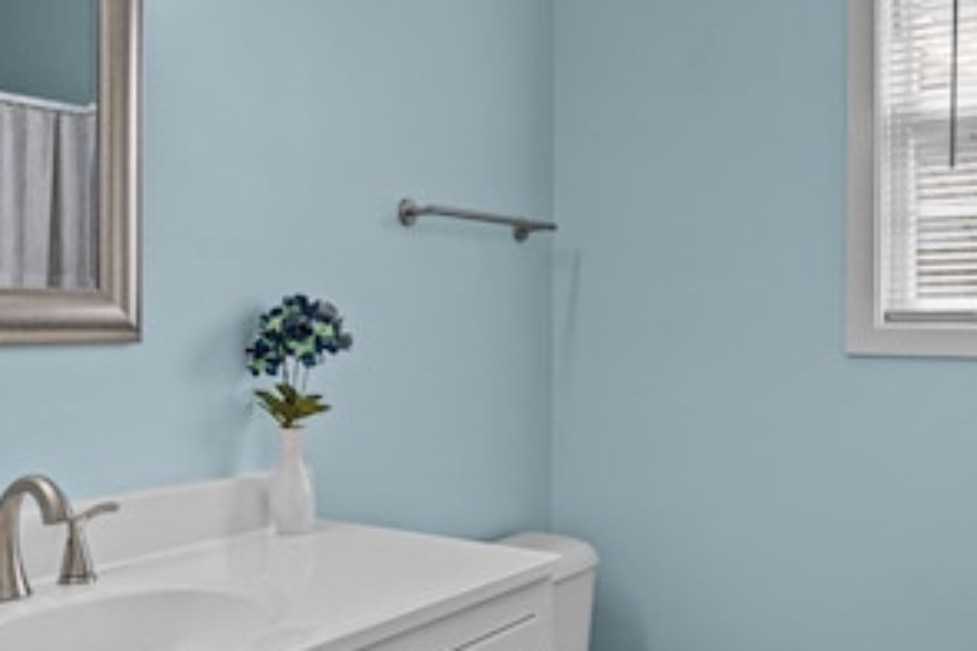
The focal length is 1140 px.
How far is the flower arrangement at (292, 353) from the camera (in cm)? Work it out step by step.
Opposite edges: (296, 292), (296, 429)
Real size ≈ 22.5 cm
Apparent size = 429 − 292 = 137 px
Depth = focal length × real size ÷ apparent size = 1140 × 22.5 ÷ 137 = 187.2 cm
